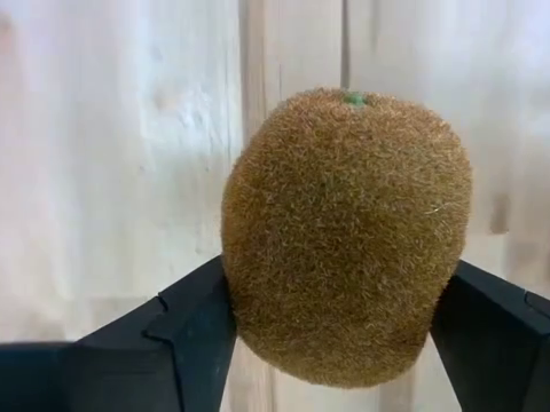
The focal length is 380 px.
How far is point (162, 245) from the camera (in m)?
0.167
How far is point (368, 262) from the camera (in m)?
0.079
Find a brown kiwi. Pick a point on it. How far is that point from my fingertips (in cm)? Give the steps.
Where the fingertips would meet: at (339, 266), depth: about 10.9 cm
Brown kiwi: at (345, 230), depth: about 7.7 cm
Ahead = object depth - fingertip depth = 7.7 - 10.9 = -3.2 cm
Right of the fingertips: about -0.2 cm
Down from the fingertips: about -1.3 cm
Straight-line distance = sqrt(ahead^2 + right^2 + down^2) = sqrt((-3.2)^2 + (-0.2)^2 + (-1.3)^2) = 3.5 cm
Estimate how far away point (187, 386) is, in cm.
6.6
